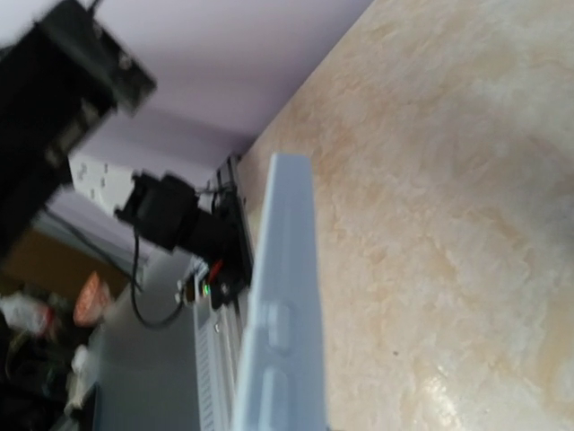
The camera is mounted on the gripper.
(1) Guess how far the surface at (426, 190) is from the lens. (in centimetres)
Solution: 37.7 centimetres
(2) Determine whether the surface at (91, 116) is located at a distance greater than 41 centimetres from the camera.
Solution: nope
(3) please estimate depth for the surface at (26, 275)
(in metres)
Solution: 1.564 metres
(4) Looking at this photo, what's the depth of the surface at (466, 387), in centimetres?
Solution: 26.5 centimetres
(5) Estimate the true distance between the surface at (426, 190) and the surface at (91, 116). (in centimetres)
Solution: 26.9 centimetres
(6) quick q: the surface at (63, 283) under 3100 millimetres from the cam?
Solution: yep
